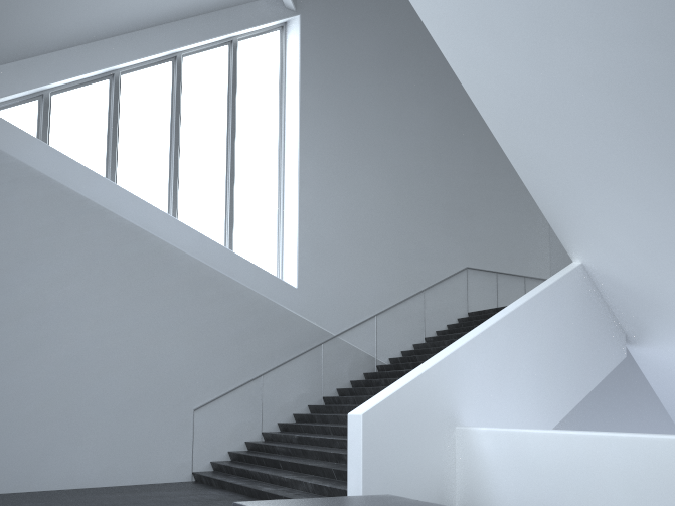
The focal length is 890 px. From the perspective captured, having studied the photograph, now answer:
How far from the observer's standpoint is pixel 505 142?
522 inches

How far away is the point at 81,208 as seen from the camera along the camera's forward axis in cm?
1537

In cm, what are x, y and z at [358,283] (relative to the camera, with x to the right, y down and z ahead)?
(46, 65, 1925)

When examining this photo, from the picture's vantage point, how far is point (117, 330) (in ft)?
50.9

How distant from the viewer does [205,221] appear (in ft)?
57.9

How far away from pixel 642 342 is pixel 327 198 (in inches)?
280

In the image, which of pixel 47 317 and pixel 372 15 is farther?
pixel 372 15

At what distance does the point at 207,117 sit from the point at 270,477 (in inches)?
305

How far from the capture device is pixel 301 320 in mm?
18122

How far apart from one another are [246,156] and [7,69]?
17.0ft

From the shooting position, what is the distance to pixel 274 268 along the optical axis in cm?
1861

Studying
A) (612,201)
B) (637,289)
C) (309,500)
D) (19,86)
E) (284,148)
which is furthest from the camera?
(284,148)

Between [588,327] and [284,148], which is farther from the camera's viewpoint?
[284,148]

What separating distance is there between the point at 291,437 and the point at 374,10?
1022 cm

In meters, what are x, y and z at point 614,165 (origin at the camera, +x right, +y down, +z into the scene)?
(3.62, -1.14, 11.57)

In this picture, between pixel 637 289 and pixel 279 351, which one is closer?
pixel 637 289

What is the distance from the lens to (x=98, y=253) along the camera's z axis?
15458 millimetres

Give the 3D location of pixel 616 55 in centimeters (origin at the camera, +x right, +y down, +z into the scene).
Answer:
(307, -217, 976)

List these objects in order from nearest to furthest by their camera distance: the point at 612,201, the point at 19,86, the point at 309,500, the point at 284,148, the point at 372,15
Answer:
the point at 309,500 < the point at 612,201 < the point at 19,86 < the point at 284,148 < the point at 372,15

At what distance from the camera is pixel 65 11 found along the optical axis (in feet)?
48.4

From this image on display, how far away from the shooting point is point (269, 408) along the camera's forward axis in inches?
682

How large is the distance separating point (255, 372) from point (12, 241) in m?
5.15

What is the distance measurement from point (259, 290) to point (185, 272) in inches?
65.3
